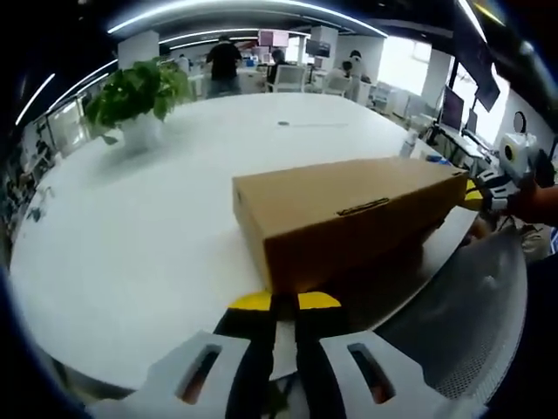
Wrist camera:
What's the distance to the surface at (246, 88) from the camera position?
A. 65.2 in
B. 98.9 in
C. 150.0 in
B
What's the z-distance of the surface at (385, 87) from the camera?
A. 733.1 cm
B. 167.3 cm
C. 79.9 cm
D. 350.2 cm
D
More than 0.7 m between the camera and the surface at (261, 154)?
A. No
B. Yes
A
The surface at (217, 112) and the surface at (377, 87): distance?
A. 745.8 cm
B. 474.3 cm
B
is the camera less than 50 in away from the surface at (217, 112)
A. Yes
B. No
A
